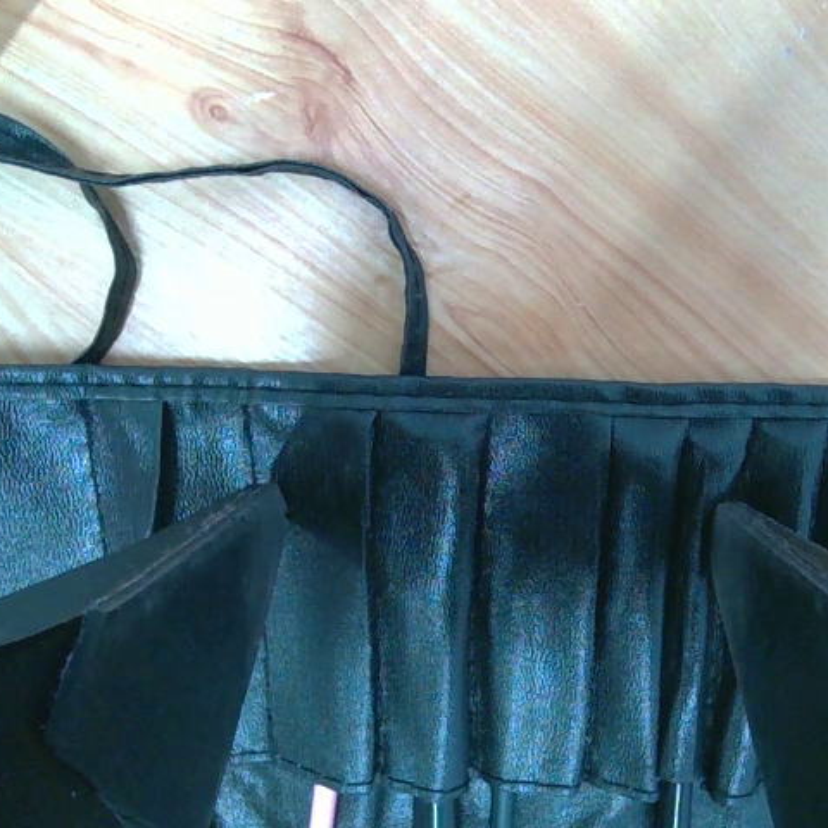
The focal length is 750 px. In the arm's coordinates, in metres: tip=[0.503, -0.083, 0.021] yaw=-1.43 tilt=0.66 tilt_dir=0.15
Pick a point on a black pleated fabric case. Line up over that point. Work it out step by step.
Black pleated fabric case: at (532, 501)
Going straight down, the gripper lands at: (494, 514)
Error right in the picture: about 0.008 m
Error up in the picture: about 0.004 m
Picture right, in the arm's axes = (cos(yaw), sin(yaw)) = (cos(-1.43), sin(-1.43)) = (0.140, -0.990)
Picture up, in the arm's axes = (-sin(yaw), cos(yaw)) = (0.990, 0.140)
Move = error right * picture right + error up * picture up = 0.008 * (0.140, -0.990) + 0.004 * (0.990, 0.140) = (0.005, -0.007) m
Goal = tip + move = (0.503, -0.083) + (0.005, -0.007) = (0.508, -0.090) m
Distance to move = sqrt(0.005^2 + (-0.007)^2) = 0.009 m
Lined up before moving (within 0.02 m)? 0.009 < 0.02, so yes
